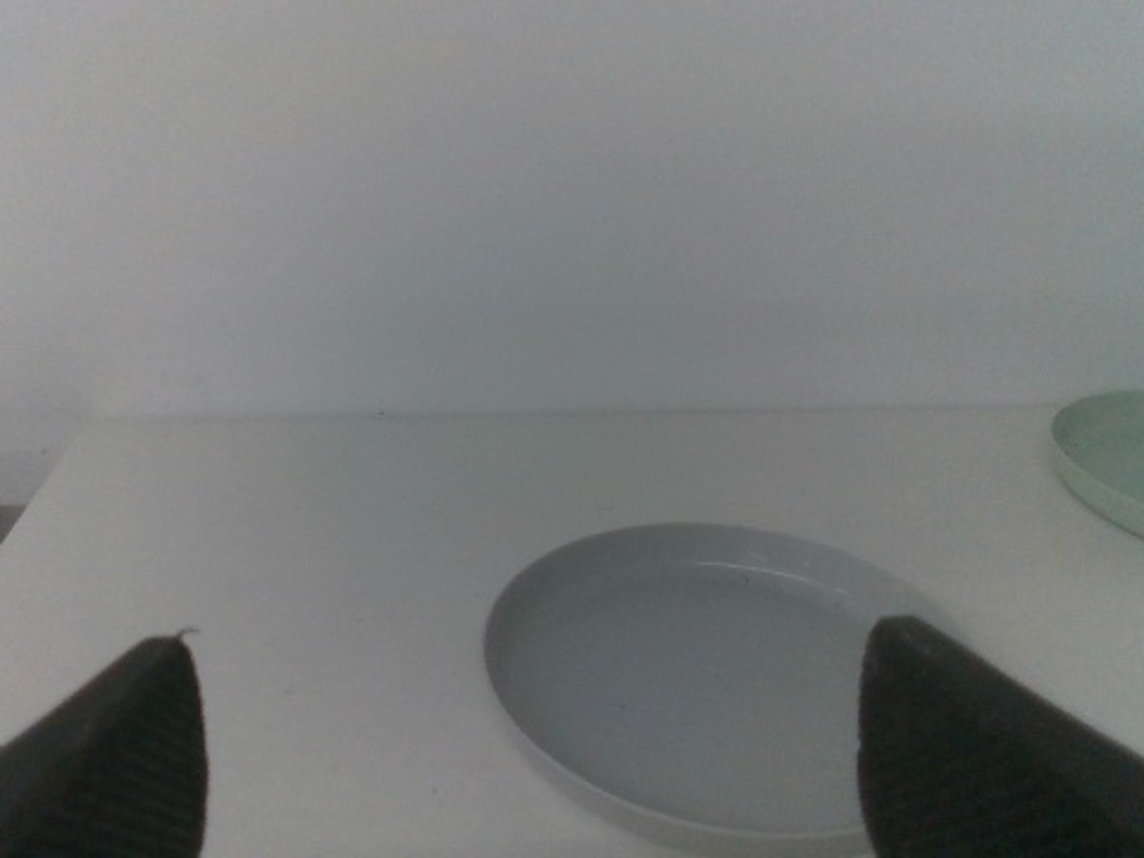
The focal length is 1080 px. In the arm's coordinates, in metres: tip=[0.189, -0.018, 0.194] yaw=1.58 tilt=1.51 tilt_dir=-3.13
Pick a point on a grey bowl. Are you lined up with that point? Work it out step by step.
Grey bowl: at (713, 680)
Spot straight below the gripper: below the image
Offset right in the image ≈ 0.081 m
Offset up in the image ≈ 0.231 m
Image right, in the arm's axes = (cos(yaw), sin(yaw)) = (cos(1.58), sin(1.58)) = (-0.009, 1.000)
Image up, in the arm's axes = (-sin(yaw), cos(yaw)) = (-1.000, -0.009)
Move = offset right × image right + offset up × image up = 0.081 × (-0.009, 1.000) + 0.231 × (-1.000, -0.009) = (-0.232, 0.079) m
New position = tip + move = (0.189, -0.018) + (-0.232, 0.079) = (-0.043, 0.061) m
Distance to move = √((-0.232)² + 0.079²) = 0.245 m
Lined up (within 0.02 m)? 0.245 ≥ 0.02, so no
